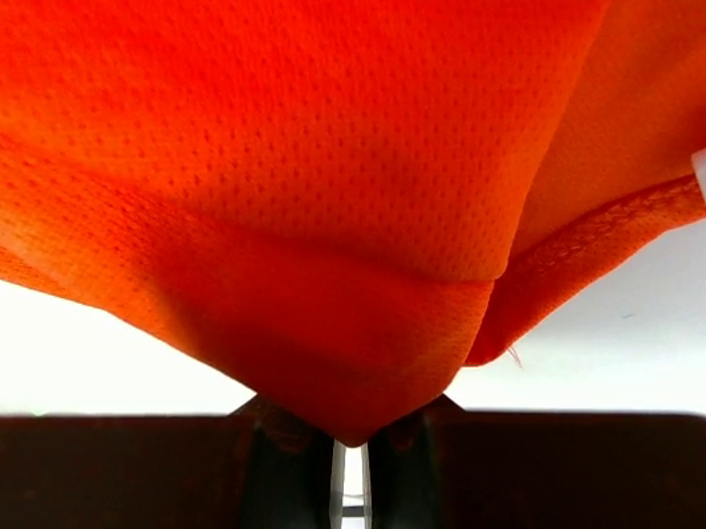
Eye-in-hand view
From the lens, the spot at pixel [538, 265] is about 3.9 inches away.
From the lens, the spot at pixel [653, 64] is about 2.9 inches away.
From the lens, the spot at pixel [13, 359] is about 7.6 inches away.
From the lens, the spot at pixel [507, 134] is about 2.9 inches away.
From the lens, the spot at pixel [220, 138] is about 2.8 inches away.
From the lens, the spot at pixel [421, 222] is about 3.0 inches away.
